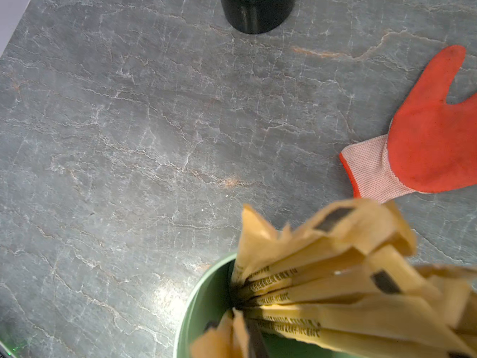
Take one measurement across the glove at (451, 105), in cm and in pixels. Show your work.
True size ~ 13.2 cm
Edge pixels: (441, 50), (467, 185)
Apparent size = sqrt((467 - 441)**2 + (185 - 50)**2) = 137 px
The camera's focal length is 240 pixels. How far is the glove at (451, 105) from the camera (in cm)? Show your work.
Depth = focal length * true size / apparent size = 240 * 13.2 / 137 = 23.1 cm
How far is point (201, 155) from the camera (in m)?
0.299
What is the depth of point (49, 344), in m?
0.322
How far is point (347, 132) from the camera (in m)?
0.269
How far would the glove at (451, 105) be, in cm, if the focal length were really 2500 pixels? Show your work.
Depth = focal length * true size / apparent size = 2500 * 13.2 / 137 = 240.9 cm
